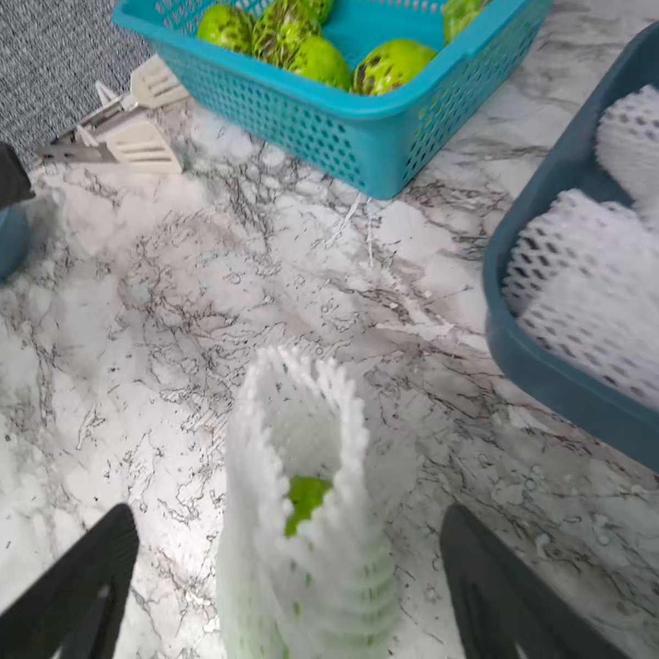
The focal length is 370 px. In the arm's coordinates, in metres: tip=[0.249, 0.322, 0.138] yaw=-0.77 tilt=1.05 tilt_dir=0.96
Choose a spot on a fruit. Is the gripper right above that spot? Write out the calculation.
Fruit: pixel (397, 60)
Spot straight below the gripper: (359, 551)
Gap right in the image ≈ 0.061 m
Gap up in the image ≈ 0.273 m
Image right, in the arm's axes = (cos(yaw), sin(yaw)) = (cos(-0.77), sin(-0.77)) = (0.718, -0.696)
Image up, in the arm's axes = (-sin(yaw), cos(yaw)) = (0.696, 0.718)
Move = gap right × image right + gap up × image up = 0.061 × (0.718, -0.696) + 0.273 × (0.696, 0.718) = (0.234, 0.154) m
Goal = tip + move = (0.249, 0.322) + (0.234, 0.154) = (0.483, 0.476) m
Distance to move = √(0.234² + 0.154²) = 0.280 m
Lined up (within 0.02 m)? 0.280 ≥ 0.02, so no
